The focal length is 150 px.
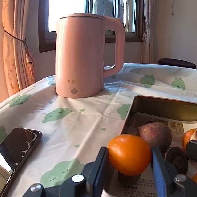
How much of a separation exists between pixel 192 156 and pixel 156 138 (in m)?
0.05

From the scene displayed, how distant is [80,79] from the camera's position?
35.9cm

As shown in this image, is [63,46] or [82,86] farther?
[82,86]

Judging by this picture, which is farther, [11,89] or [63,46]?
[11,89]

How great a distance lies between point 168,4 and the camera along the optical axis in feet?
6.43

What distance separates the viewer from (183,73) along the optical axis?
39.9cm

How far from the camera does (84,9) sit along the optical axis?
1.31 metres

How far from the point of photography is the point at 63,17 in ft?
1.02

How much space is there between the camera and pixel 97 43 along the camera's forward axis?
349 millimetres

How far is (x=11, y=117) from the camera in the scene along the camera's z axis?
0.27m

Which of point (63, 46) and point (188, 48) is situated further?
point (188, 48)

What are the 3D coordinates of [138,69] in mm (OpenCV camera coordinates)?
(123, -93, 437)

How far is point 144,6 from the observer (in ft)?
6.23

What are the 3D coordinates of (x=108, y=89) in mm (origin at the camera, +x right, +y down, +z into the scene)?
(27, -24, 412)

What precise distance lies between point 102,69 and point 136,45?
1973 mm

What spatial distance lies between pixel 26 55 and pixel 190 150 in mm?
914

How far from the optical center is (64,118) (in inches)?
11.26

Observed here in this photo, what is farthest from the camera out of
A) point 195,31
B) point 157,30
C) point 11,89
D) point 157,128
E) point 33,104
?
point 157,30

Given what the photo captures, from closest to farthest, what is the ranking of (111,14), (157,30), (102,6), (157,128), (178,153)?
(178,153), (157,128), (102,6), (111,14), (157,30)

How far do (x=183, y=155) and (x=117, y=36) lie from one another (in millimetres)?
330

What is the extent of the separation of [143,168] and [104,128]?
0.15 metres

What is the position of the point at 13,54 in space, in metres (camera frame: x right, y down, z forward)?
(-0.526, -0.273, 0.730)

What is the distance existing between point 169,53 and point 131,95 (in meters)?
2.39
